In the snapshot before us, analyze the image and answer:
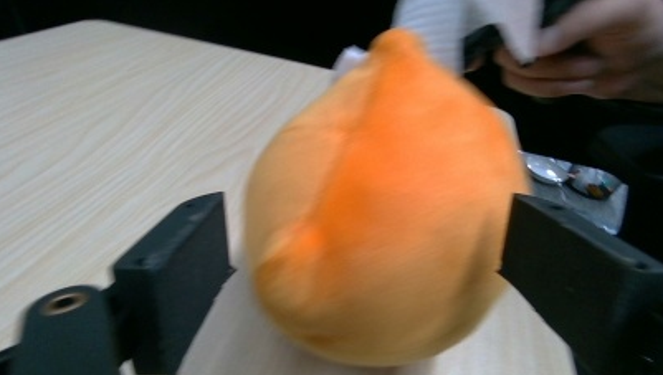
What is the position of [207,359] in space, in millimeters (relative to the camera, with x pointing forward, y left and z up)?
(165, 57, -79)

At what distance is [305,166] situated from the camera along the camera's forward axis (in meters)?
0.115

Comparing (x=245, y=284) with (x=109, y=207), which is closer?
(x=245, y=284)

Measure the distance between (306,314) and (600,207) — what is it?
1720mm

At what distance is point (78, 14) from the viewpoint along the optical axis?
1.040m

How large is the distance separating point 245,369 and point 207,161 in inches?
6.64

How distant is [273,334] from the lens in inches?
6.99

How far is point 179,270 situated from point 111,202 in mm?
204

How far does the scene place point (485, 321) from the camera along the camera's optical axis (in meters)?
0.197

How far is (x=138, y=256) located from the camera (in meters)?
0.064

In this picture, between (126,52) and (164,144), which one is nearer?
(164,144)

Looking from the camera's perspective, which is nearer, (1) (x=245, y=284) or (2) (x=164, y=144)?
(1) (x=245, y=284)

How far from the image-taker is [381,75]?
9.8 cm

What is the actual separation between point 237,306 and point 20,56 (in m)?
0.411

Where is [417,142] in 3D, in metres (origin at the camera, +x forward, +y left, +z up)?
(0.119, -0.028, 0.015)

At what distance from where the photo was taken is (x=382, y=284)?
0.111 metres

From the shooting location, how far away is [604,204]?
4.749ft
